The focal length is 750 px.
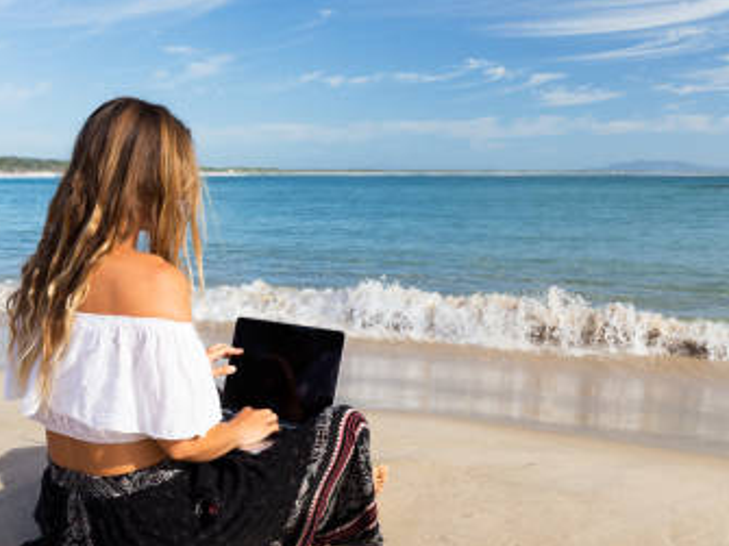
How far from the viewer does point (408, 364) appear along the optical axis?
25.0ft

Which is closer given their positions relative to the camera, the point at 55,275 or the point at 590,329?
the point at 55,275

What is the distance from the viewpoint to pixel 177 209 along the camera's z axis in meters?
2.59

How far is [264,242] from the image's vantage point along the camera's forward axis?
70.7 feet

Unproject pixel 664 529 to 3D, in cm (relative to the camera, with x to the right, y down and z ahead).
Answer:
(145, 124, 354)

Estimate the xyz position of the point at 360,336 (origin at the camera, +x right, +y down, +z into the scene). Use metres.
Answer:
(-0.06, 0.79, 9.17)

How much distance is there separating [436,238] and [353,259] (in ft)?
17.2

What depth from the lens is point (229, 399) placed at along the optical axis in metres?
3.31

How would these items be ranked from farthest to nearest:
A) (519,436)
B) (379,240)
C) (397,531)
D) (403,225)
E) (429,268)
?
(403,225) > (379,240) > (429,268) > (519,436) > (397,531)

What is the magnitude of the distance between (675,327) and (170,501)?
758cm

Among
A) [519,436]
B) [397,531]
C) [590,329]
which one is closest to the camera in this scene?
[397,531]

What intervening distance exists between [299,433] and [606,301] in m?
9.95

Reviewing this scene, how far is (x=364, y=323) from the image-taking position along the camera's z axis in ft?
32.5

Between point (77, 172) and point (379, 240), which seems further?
point (379, 240)

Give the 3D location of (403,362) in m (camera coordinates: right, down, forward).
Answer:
(0.41, 0.94, 7.71)

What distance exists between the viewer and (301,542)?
2965 millimetres

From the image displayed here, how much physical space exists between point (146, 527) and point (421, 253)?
637 inches

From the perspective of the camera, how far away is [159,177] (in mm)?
2531

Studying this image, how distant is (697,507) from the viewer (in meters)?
3.84

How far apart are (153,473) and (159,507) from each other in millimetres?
126

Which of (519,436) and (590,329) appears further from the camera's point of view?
(590,329)

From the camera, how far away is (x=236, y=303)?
37.1 feet

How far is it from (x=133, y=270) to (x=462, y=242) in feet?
61.6
